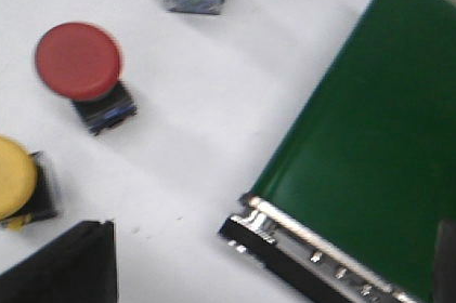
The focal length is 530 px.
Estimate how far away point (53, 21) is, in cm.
32.4
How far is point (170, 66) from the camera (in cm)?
33.0
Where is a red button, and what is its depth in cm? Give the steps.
Location: (77, 55)
Endpoints: (38, 44), (118, 77)
Apparent span = √((118 − 38)² + (77 − 44)²) = 87 px
True span ≈ 3.8 cm
Depth = focal length × true span / apparent span = 530 × 3.8 / 87 = 23.1 cm
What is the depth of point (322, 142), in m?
0.26
